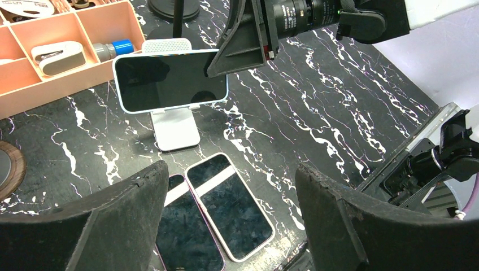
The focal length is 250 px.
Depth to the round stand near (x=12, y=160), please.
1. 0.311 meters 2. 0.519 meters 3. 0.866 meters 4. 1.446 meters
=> 1.
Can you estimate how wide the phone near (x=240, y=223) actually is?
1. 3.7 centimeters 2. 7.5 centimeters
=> 2.
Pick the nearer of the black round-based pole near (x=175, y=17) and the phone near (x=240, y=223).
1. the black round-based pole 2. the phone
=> 2.
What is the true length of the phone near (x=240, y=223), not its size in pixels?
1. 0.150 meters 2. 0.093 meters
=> 1.
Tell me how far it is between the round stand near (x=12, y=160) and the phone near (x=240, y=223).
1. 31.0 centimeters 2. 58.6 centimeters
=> 1.
